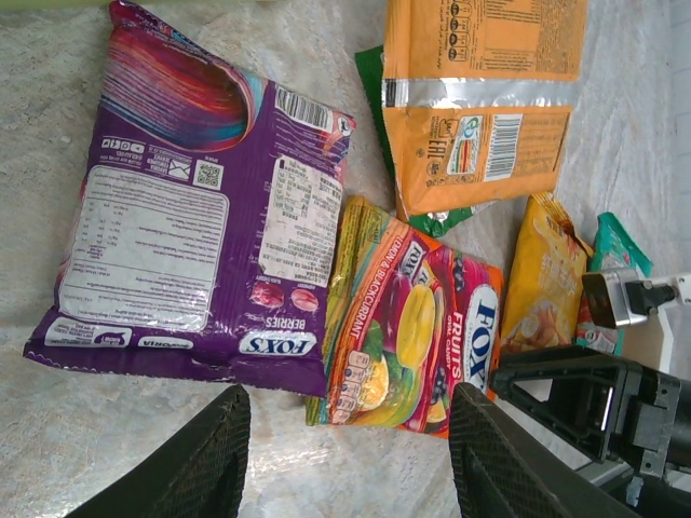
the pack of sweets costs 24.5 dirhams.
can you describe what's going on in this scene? several colorful snack packets are lying on a light, stone-patterned surface, including a big purple one, orange ones, a yellow one and a teal one. black gripper fingers reach in from the bottom edge, and another black gripper comes in from the right.
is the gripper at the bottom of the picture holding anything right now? no, its two black fingers are open with nothing held between them.
Which is nearer to the camera, would you say: the orange packet at (486,97) or the purple packet at (194,216)? Return JSON. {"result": "purple packet"}
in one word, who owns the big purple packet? unknown
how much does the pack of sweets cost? the pack of sweets costs 24.5 dirhams.
